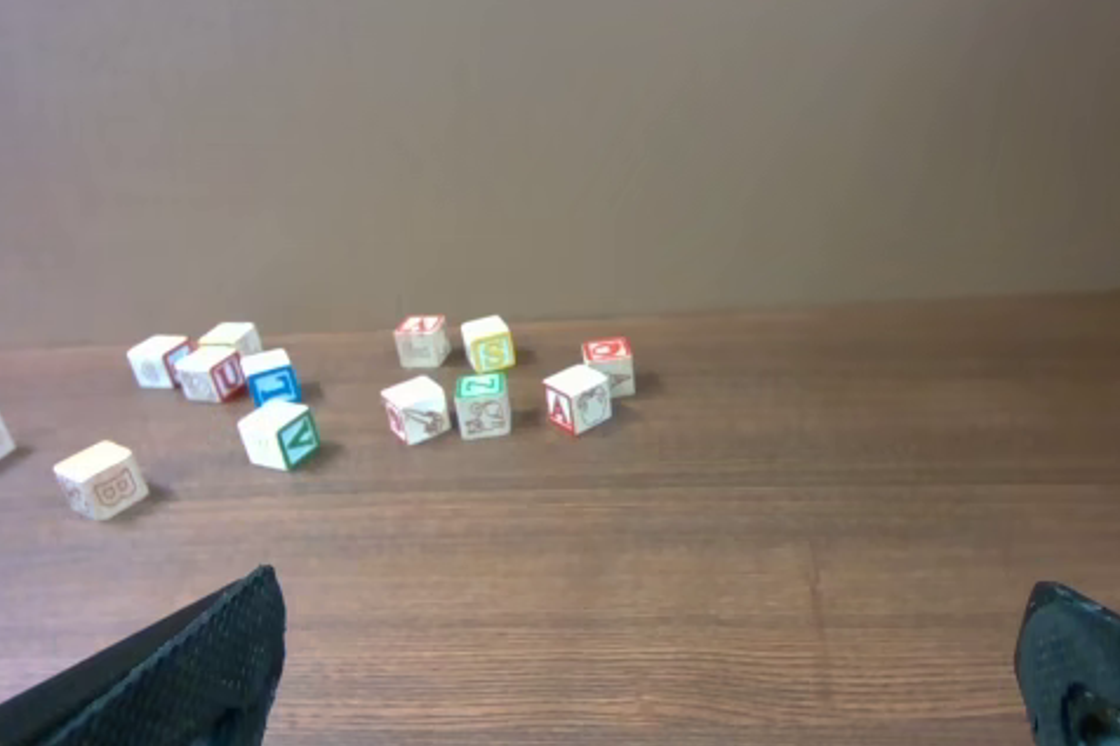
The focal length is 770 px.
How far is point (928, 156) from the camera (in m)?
0.572
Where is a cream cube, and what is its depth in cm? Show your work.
Position in the image: (102, 481)
Opposite edges: (85, 449), (116, 512)
Size in the image = sqrt((116 - 85)^2 + (512 - 449)^2) = 70 px
Real size: about 4.0 cm
Depth = focal length * real size / size in the image = 770 * 4.0 / 70 = 44.0 cm
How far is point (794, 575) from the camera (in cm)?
35.5
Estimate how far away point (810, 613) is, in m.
0.333
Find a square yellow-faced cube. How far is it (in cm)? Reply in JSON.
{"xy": [488, 337], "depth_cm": 54.4}
